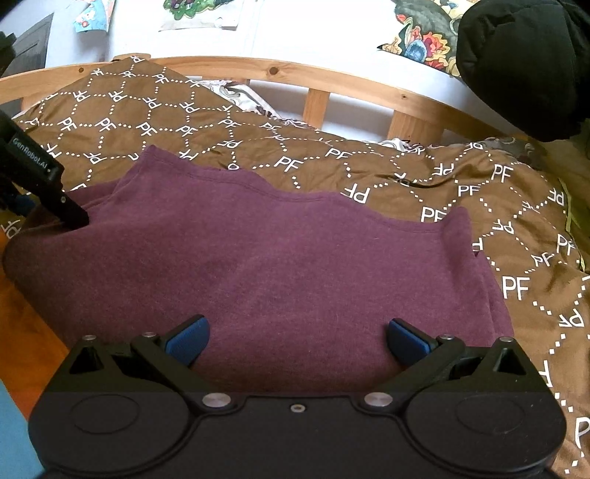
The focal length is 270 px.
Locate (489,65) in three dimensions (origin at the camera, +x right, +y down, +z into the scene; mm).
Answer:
(266, -262, 242)

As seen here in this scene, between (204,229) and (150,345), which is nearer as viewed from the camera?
(150,345)

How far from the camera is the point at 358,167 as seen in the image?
1.120ft

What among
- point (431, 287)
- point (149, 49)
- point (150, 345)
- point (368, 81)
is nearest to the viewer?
point (150, 345)

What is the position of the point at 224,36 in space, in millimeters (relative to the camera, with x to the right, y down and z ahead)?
(-185, -545, 509)

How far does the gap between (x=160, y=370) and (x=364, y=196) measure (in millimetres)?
301

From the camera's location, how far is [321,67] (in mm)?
480

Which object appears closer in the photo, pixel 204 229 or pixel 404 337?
pixel 404 337

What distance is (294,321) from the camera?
14.6 centimetres

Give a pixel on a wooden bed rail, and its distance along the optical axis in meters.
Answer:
(313, 83), 0.497 meters

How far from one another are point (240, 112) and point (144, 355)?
49.0 cm

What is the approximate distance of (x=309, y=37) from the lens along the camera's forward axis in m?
0.490

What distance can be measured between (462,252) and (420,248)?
1.65 inches

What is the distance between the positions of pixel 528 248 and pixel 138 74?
68.3 centimetres

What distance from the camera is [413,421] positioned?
4.6 cm

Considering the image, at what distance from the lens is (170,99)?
0.405 metres

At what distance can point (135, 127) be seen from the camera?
346 mm

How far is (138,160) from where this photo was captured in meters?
0.271
